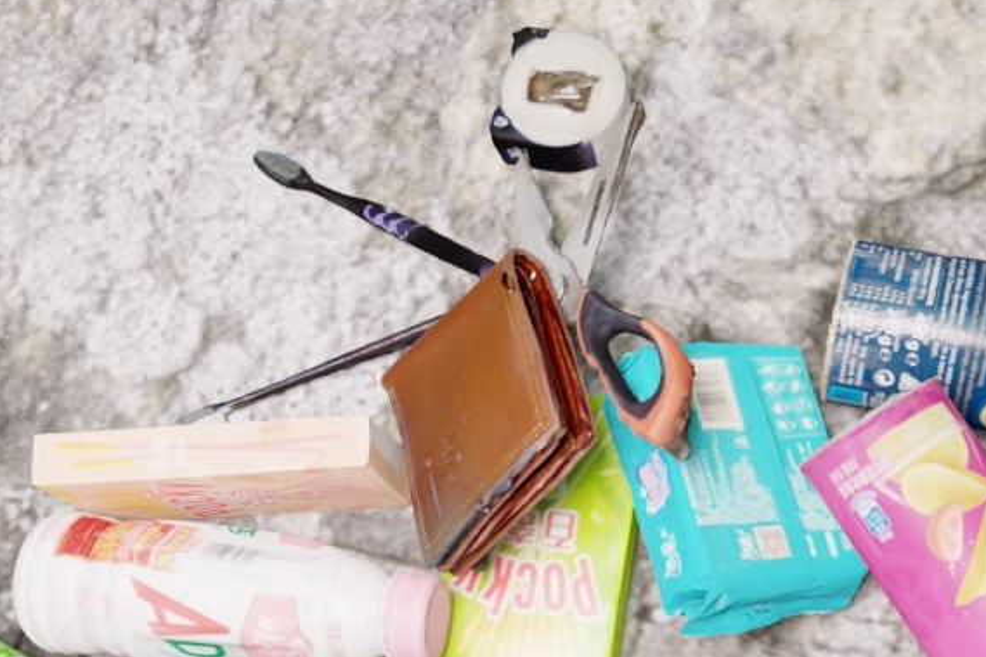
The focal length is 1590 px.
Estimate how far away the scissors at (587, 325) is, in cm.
71.3
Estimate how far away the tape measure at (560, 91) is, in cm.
79.1
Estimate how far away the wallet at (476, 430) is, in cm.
70.1
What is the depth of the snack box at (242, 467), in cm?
74.3
